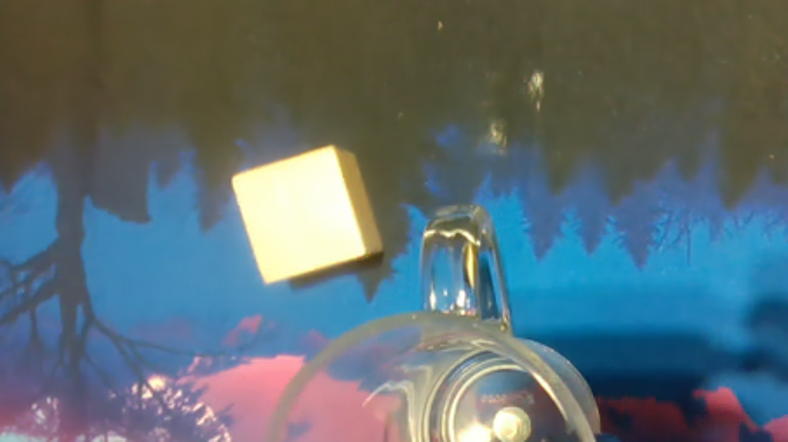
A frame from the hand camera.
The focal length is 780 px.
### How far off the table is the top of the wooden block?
1.9 in.

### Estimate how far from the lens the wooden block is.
13.7 in.

